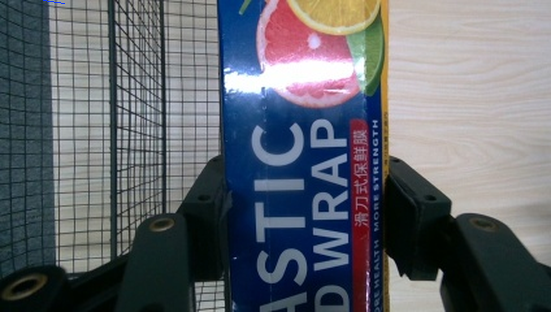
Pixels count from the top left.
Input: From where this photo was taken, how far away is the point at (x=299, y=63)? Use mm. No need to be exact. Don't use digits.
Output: seventy-nine millimetres
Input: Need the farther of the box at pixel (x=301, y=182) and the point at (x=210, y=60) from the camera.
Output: the point at (x=210, y=60)
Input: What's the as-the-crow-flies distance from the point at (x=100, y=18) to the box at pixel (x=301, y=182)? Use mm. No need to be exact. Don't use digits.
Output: three hundred forty millimetres
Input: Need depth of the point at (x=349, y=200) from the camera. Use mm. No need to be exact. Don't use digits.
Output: eighty millimetres
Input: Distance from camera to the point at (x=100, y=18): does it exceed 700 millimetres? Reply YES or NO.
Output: NO
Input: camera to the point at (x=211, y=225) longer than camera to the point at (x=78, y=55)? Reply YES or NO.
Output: NO
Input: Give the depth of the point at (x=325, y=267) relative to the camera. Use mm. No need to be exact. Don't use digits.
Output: eighty millimetres
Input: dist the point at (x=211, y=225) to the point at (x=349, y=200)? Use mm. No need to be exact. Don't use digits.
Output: thirty-nine millimetres
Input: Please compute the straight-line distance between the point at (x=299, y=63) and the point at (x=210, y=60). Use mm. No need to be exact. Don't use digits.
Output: two hundred seventy-one millimetres
